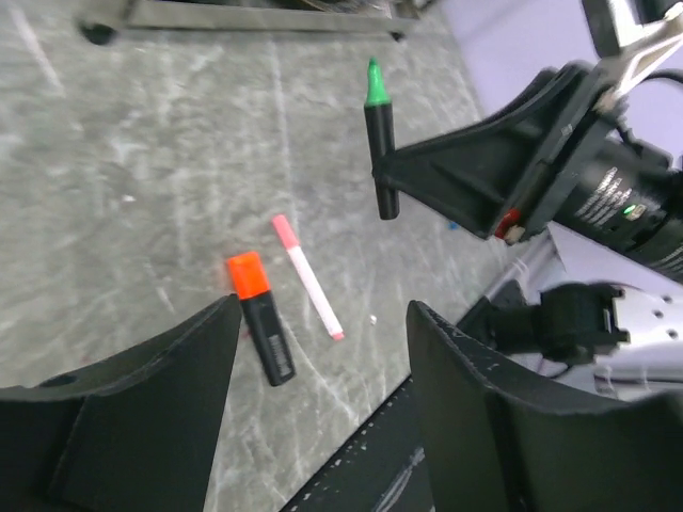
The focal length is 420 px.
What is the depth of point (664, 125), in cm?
58.6
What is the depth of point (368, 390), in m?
0.397
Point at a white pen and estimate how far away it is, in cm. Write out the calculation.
Pixel: (285, 234)
Opposite edges: (277, 215), (339, 339)
Span in pixels = sqrt((339 - 277)^2 + (339 - 215)^2) = 139 px
Real span: about 12.3 cm
Depth = focal length * real span / span in pixels = 420 * 12.3 / 139 = 37.2 cm
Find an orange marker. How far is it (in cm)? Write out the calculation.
Pixel: (245, 267)
Opposite edges: (240, 255), (285, 381)
Span in pixels = sqrt((285 - 240)^2 + (381 - 255)^2) = 134 px
Real span: about 10.4 cm
Depth = focal length * real span / span in pixels = 420 * 10.4 / 134 = 32.6 cm
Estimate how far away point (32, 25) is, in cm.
27.0
